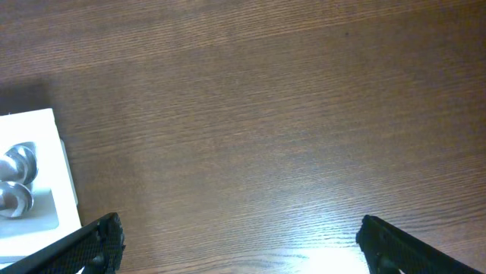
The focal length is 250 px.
Relative to the TCP, is the metal utensil seen at <16, 195> off to the right? Write 1 for yes and 0 for no. -> 0
how much further forward from the jaw tips to the metal utensil seen at <16, 195>
(Unit: millimeters) Tell me briefly. -> About 128 mm along the axis.
